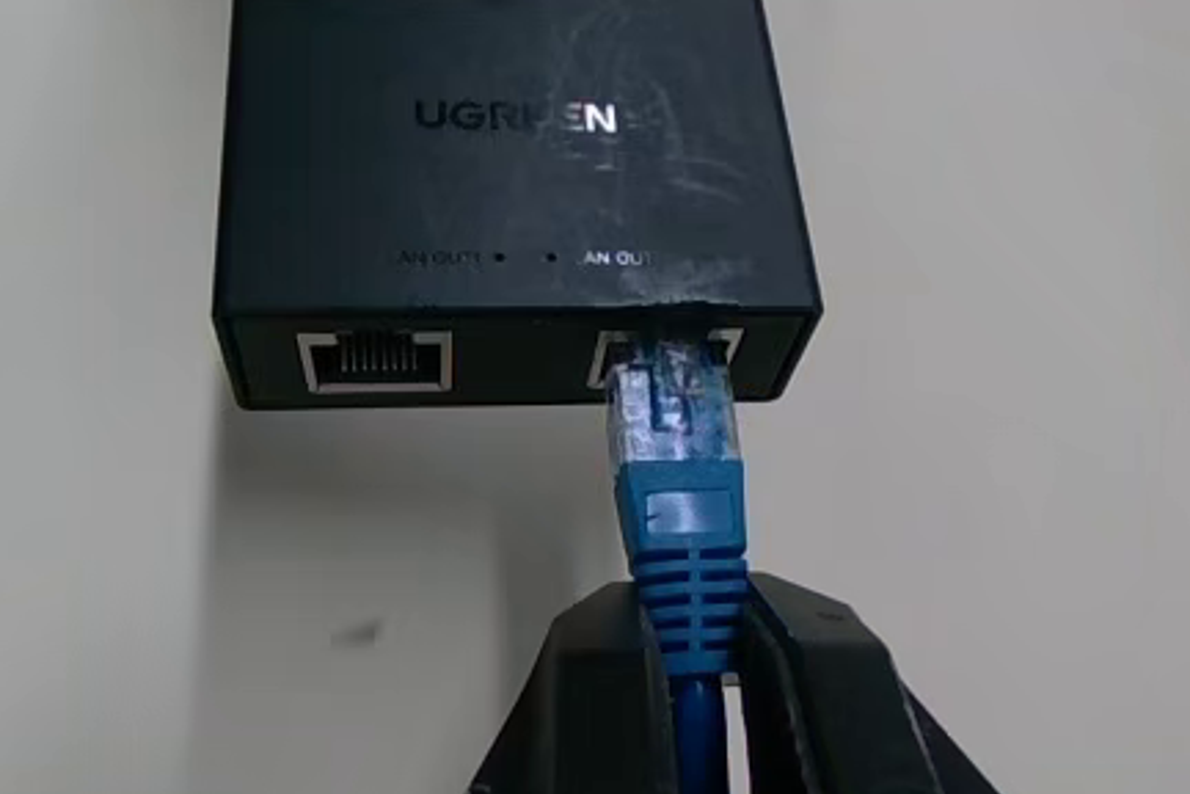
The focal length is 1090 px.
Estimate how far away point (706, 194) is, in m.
0.11
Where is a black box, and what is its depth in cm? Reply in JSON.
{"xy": [516, 169], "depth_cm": 10.8}
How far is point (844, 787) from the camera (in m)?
0.07
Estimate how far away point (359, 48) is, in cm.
11.1
